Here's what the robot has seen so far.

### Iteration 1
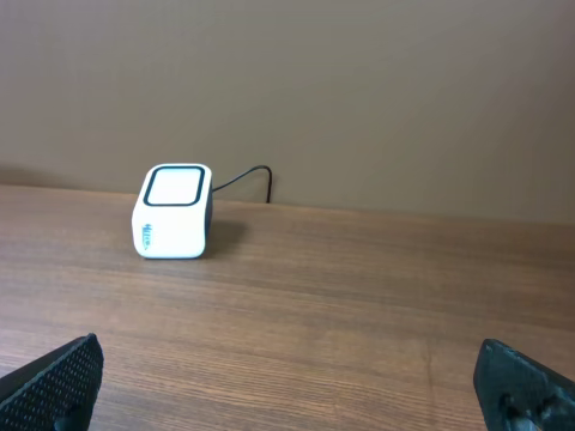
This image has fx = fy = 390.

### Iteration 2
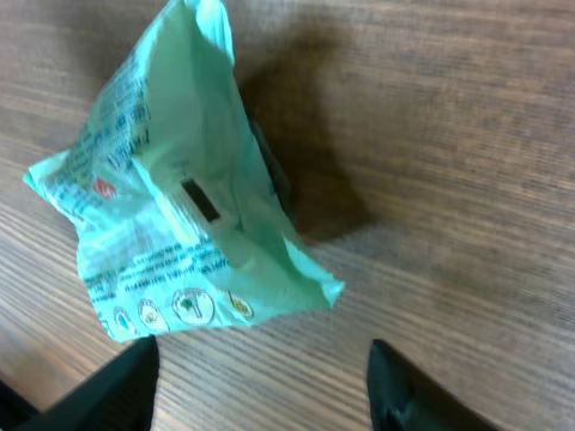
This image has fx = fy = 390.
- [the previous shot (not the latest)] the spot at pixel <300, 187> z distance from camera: 633mm
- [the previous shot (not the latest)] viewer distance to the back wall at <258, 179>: 639mm
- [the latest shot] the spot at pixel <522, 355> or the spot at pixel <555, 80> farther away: The spot at pixel <522, 355>
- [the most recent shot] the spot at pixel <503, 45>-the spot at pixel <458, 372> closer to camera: The spot at pixel <503, 45>
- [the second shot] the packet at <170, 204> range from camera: 82mm
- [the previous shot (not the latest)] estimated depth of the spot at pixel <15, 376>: 71mm
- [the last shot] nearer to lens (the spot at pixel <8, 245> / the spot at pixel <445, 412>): The spot at pixel <445, 412>
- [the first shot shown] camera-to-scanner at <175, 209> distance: 480mm
